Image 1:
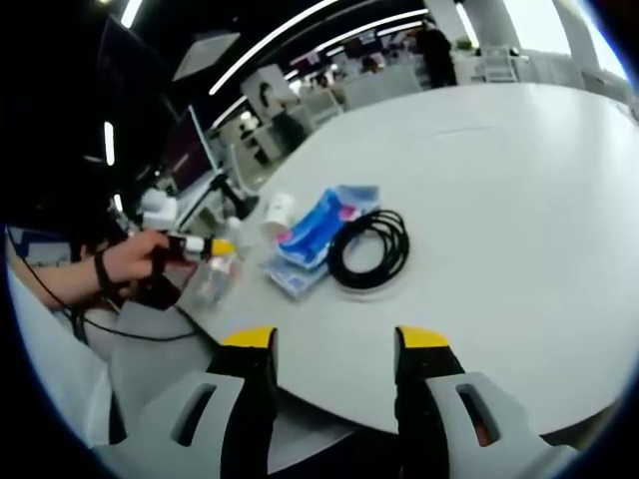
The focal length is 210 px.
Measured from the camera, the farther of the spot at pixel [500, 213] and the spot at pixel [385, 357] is the spot at pixel [500, 213].
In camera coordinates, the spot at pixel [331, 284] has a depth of 10.7 inches.
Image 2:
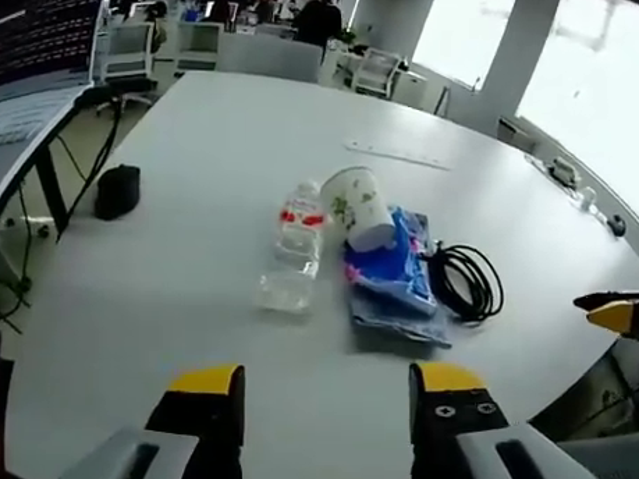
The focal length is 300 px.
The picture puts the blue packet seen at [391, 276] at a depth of 11.5 inches.
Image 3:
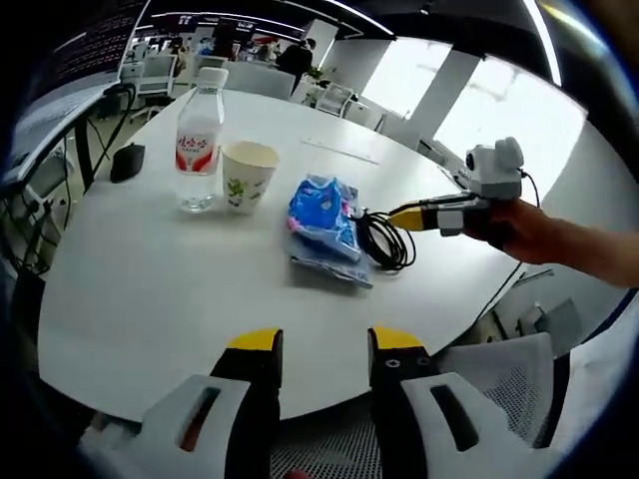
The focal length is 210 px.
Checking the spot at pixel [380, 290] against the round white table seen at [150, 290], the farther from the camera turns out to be the spot at pixel [380, 290].
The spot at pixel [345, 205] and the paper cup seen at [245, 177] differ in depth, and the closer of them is the paper cup seen at [245, 177].
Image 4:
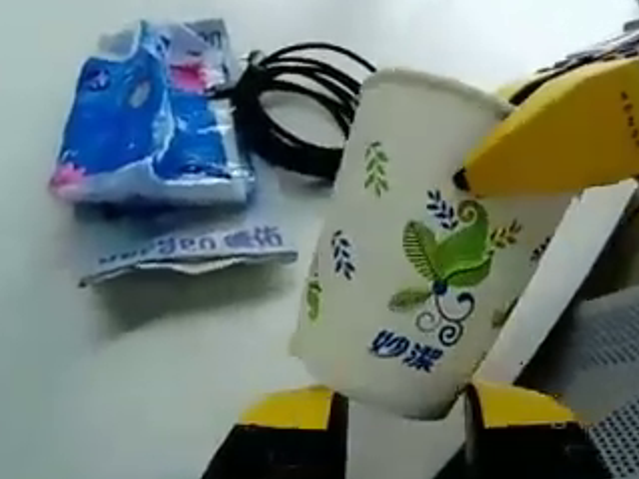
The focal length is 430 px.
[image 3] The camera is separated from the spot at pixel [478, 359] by 7.3 inches.
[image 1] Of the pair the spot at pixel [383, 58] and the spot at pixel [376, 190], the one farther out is the spot at pixel [383, 58].
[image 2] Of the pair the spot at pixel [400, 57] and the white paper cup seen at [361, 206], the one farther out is the spot at pixel [400, 57].
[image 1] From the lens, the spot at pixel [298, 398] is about 6.8 inches away.
